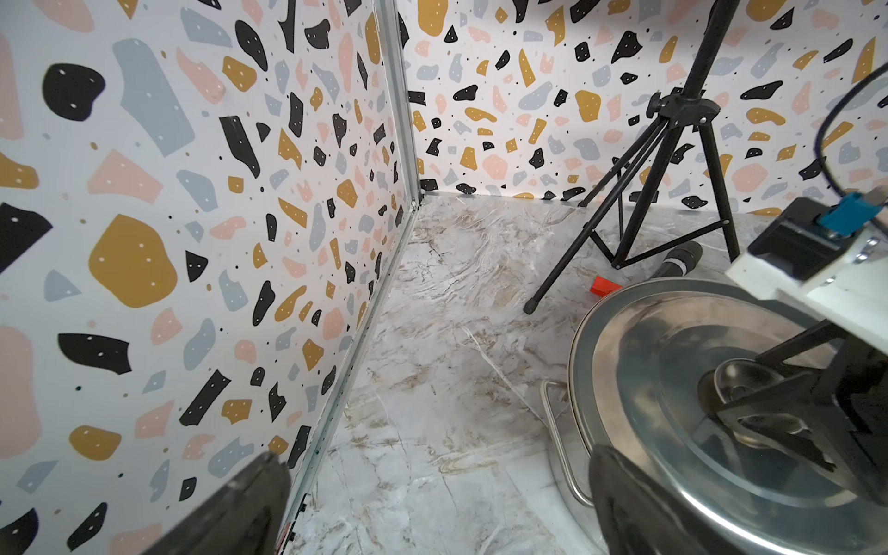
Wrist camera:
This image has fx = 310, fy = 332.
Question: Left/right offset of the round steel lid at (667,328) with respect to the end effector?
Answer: Just about 8.2 in right.

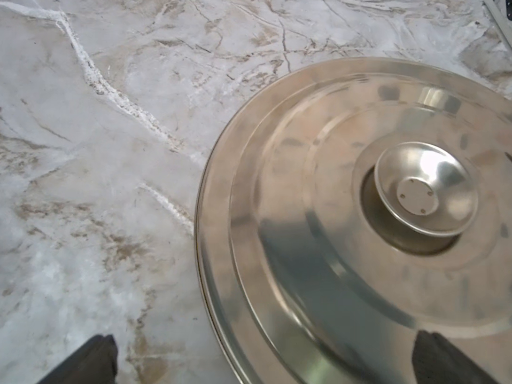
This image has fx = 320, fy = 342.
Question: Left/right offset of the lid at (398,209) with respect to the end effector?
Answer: Just about 2.7 in right.

